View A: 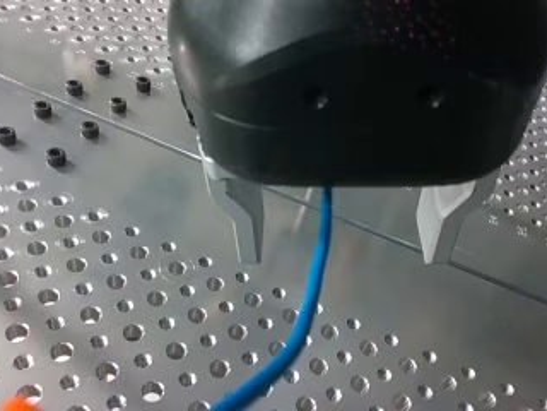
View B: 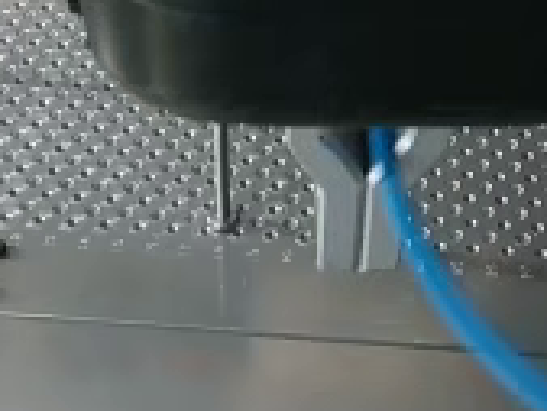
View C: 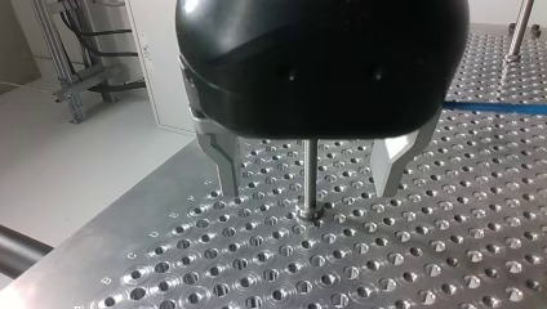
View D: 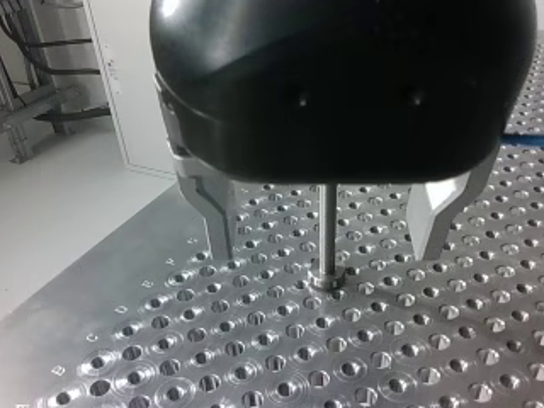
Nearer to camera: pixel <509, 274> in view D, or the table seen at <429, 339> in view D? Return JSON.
{"result": "table seen at <429, 339> in view D"}

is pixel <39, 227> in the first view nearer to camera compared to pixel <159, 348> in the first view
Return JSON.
{"result": false}

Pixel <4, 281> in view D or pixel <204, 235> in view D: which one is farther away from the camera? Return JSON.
{"result": "pixel <4, 281> in view D"}

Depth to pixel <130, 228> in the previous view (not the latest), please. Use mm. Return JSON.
{"result_mm": 256}

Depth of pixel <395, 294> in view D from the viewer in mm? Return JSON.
{"result_mm": 250}

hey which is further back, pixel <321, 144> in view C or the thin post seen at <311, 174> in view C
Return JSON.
{"result": "pixel <321, 144> in view C"}

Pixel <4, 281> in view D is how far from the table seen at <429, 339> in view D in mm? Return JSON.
{"result_mm": 1346}

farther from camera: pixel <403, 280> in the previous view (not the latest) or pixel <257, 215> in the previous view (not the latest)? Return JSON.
{"result": "pixel <257, 215> in the previous view (not the latest)"}

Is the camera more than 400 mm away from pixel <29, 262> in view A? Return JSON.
{"result": false}

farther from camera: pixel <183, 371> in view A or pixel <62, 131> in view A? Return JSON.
{"result": "pixel <62, 131> in view A"}

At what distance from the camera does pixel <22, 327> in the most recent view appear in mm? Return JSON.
{"result_mm": 244}

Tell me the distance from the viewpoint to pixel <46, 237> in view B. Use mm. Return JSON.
{"result_mm": 582}

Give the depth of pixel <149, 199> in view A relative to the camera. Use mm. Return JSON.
{"result_mm": 286}

